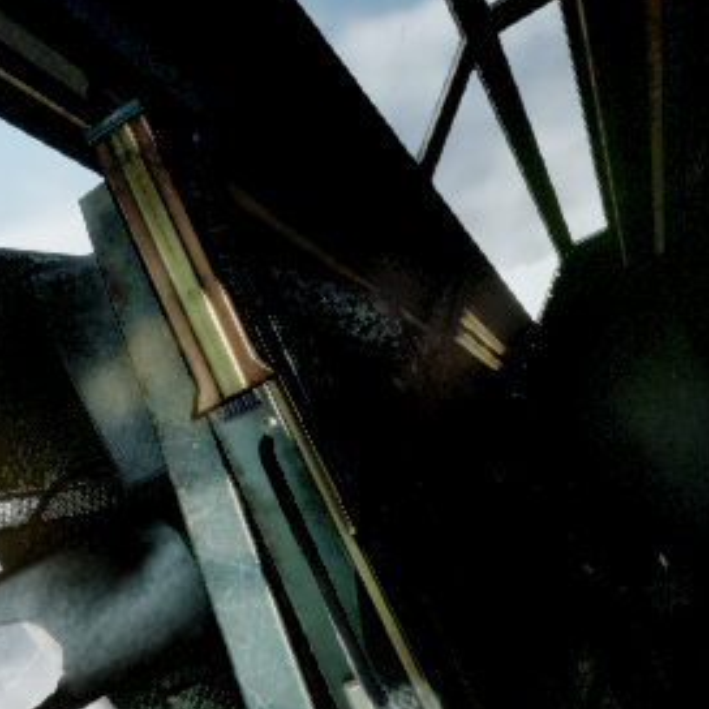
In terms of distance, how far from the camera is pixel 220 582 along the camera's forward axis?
1.70 metres

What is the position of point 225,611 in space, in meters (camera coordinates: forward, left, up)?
(1.69, 0.27, -0.53)

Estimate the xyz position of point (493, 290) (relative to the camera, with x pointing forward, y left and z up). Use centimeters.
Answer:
(530, -84, 39)

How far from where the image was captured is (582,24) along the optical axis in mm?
3942

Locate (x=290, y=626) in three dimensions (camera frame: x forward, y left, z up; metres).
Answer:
(1.74, 0.14, -0.57)

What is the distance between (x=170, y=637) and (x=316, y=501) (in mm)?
658

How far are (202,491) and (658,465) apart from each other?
8937 millimetres

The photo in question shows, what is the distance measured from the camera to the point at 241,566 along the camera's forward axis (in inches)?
66.4

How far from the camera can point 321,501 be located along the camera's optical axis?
154 centimetres

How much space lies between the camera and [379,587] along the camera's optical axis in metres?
1.51

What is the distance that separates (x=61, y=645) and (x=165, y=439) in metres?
0.49

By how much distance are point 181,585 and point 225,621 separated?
0.29 m

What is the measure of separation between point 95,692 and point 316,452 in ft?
2.70

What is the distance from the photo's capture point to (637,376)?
10042 mm

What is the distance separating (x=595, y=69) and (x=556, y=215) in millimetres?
1786

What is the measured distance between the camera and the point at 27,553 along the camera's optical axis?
162cm

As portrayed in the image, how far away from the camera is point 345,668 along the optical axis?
1.52 meters

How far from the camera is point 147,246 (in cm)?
163
